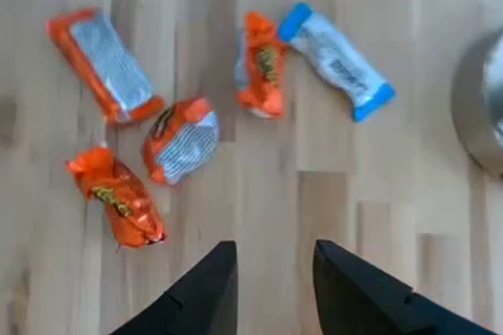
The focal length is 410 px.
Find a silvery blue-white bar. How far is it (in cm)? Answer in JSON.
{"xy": [335, 66], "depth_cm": 28.6}
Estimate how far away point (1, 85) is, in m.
0.266
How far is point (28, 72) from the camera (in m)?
0.269
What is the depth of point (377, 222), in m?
0.298
